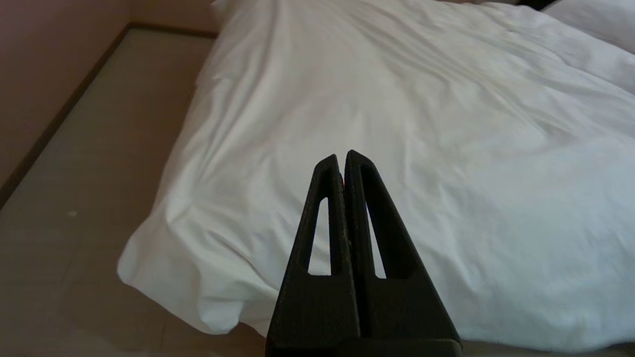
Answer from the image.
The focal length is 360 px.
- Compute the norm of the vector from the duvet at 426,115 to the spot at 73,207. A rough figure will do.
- 115 centimetres.
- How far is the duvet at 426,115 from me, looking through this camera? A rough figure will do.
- 78 centimetres.
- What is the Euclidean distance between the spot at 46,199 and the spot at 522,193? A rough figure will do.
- 138 centimetres.
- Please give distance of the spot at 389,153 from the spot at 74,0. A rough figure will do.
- 167 centimetres.
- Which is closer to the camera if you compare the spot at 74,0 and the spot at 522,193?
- The spot at 522,193.
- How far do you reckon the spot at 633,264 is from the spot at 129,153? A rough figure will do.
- 156 centimetres.
